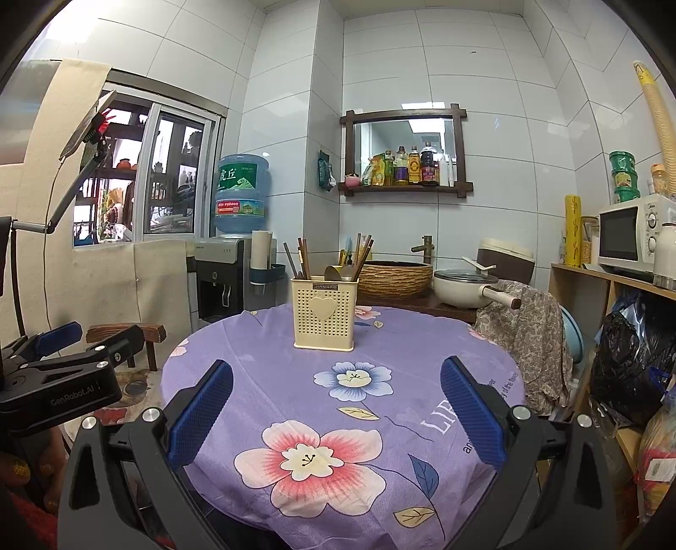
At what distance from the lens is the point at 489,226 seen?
3.929ft

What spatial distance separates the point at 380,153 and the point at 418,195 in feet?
1.138

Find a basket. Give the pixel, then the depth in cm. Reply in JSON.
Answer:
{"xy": [395, 277], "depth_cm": 103.2}

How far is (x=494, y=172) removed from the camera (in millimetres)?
1129

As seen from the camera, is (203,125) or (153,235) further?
(203,125)

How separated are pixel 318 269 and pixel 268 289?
11.27 inches

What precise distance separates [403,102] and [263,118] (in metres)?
0.849

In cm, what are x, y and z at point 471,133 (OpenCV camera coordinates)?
(75.5, -86.1, 113.8)

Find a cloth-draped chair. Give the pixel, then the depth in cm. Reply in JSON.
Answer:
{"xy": [528, 330], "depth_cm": 78.0}

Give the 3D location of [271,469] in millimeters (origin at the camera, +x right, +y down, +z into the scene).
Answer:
(-70, 193, 216)

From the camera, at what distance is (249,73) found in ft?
4.024

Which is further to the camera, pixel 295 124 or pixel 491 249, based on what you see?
pixel 295 124

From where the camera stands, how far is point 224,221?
1.108m

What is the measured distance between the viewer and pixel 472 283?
0.859 m

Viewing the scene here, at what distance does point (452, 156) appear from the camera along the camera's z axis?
1.215 metres

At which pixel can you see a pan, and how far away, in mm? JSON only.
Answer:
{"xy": [469, 288], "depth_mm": 866}

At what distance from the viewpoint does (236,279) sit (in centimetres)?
105.2

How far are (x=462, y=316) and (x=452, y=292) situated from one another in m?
0.100

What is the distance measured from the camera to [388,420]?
0.305 m

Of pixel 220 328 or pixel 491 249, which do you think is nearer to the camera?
pixel 220 328
